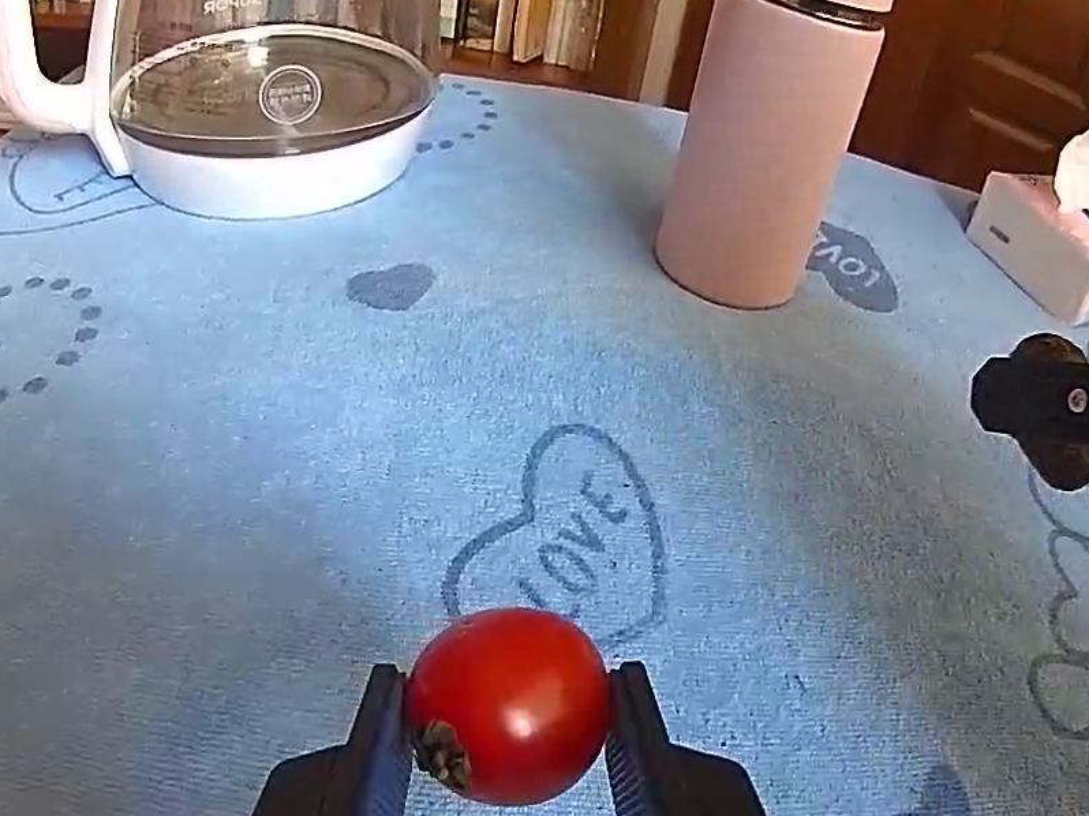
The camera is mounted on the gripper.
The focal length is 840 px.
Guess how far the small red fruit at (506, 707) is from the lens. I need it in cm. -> 10.7 cm.
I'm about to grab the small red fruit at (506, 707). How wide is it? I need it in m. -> 0.028 m.
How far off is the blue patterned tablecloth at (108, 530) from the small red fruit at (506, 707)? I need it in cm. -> 14.5 cm.
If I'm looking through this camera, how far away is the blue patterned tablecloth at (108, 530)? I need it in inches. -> 8.1 in.
